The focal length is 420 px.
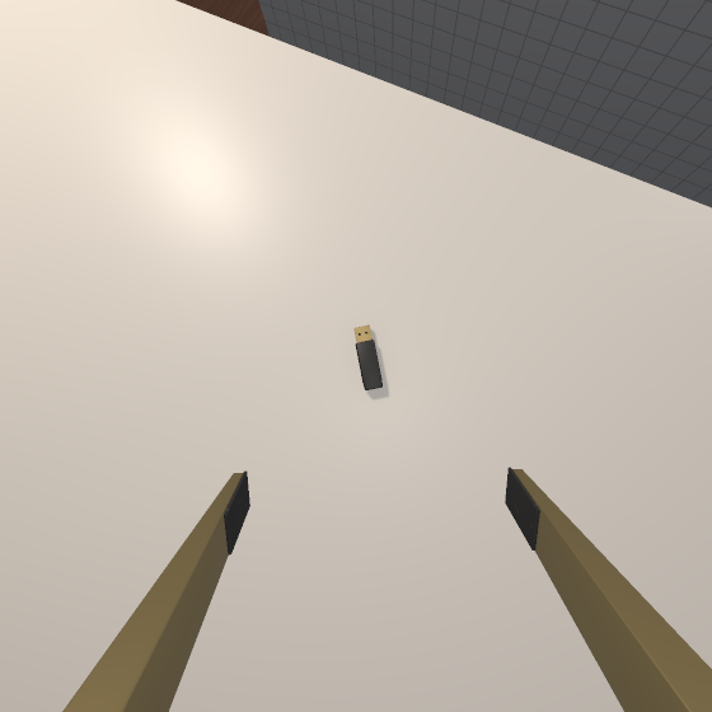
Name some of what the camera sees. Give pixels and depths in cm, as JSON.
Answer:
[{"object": "plug", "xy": [368, 359], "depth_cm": 31.0}]

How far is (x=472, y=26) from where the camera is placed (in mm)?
590

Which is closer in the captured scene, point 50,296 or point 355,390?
point 355,390

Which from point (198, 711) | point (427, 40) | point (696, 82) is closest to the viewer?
point (198, 711)

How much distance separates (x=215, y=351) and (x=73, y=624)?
0.717 feet

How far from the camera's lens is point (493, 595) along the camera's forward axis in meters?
0.282

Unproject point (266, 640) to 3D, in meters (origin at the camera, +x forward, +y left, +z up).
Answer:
(0.289, 0.061, -0.195)

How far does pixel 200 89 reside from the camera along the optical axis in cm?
37.5

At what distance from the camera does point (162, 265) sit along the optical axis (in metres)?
0.347

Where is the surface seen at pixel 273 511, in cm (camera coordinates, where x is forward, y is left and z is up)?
(30.4, 5.9, -11.2)

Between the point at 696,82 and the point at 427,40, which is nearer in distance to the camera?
the point at 696,82

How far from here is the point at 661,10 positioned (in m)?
0.469

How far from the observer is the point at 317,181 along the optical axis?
1.145 ft

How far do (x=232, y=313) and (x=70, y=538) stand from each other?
0.205 m

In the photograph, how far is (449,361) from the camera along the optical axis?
313 millimetres

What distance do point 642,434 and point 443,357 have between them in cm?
14.6

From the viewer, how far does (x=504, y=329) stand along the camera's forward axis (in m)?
0.314

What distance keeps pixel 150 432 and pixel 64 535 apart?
0.317 feet
